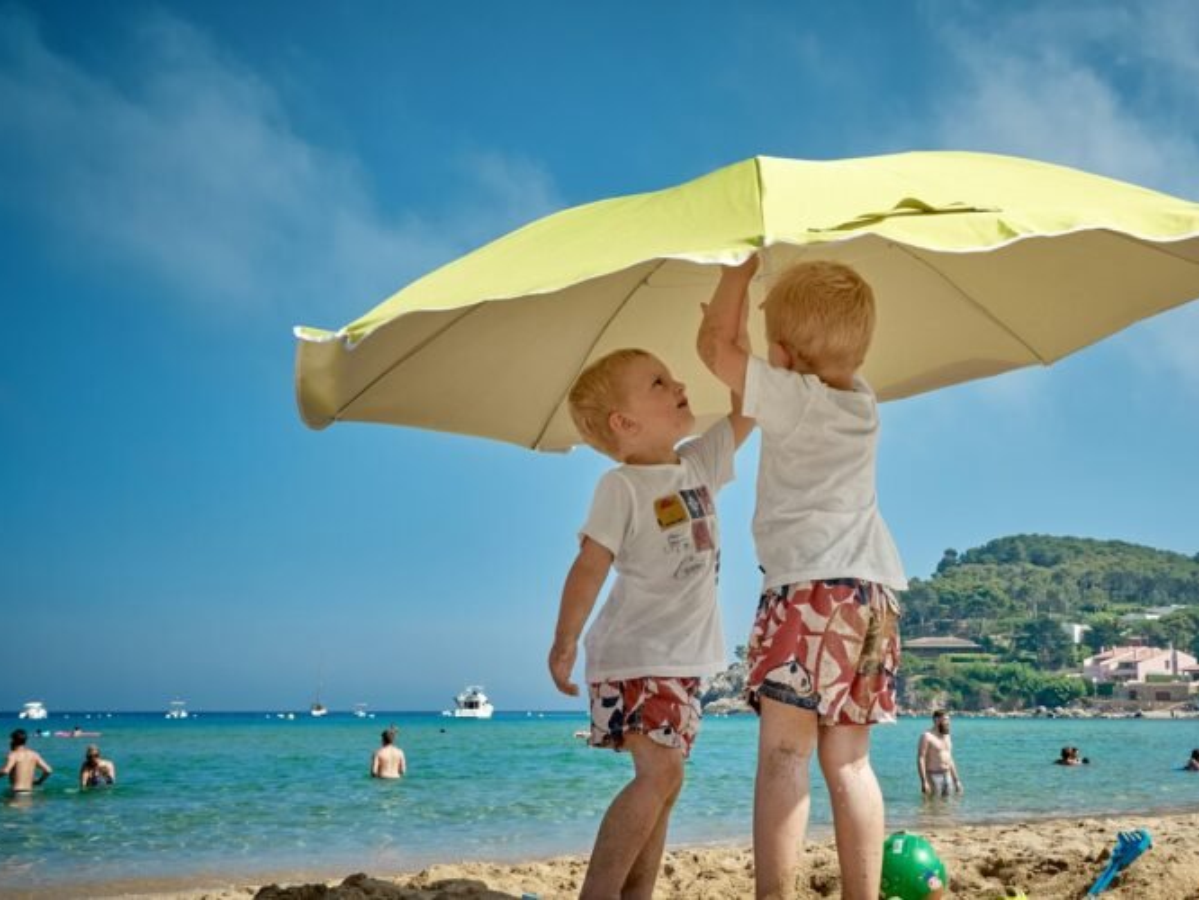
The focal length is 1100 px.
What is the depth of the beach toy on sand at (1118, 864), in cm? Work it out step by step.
Opposite edges: (1084, 898), (1151, 834)
Physical span ≈ 39.8 cm
Apparent span = sqrt((1151 - 1084)^2 + (898 - 834)^2) = 93 px
Depth = focal length * physical span / apparent span = 1100 * 39.8 / 93 = 470.8 cm
